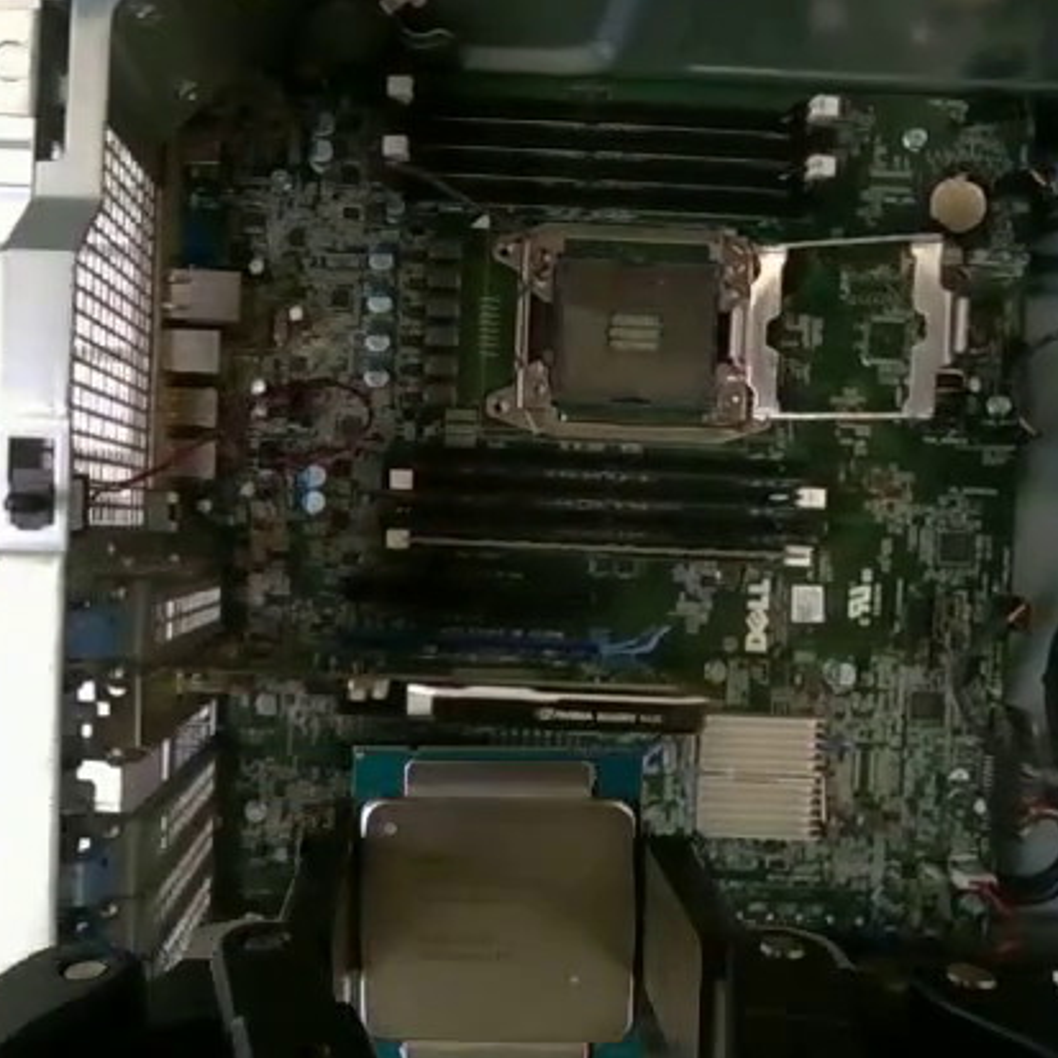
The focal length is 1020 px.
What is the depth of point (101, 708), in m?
0.258
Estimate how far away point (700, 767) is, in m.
0.365
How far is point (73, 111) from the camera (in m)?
0.229
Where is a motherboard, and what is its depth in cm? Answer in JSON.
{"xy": [618, 403], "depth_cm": 36.3}
